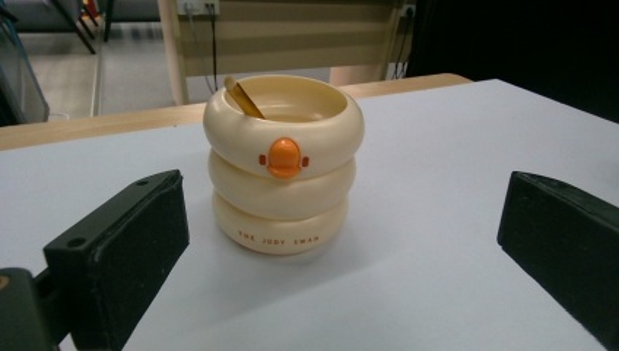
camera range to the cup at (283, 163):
16.7 cm
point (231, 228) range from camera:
21.3 cm
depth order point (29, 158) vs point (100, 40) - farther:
point (100, 40)
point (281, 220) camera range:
19.9 cm
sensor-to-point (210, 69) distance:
149.3 cm
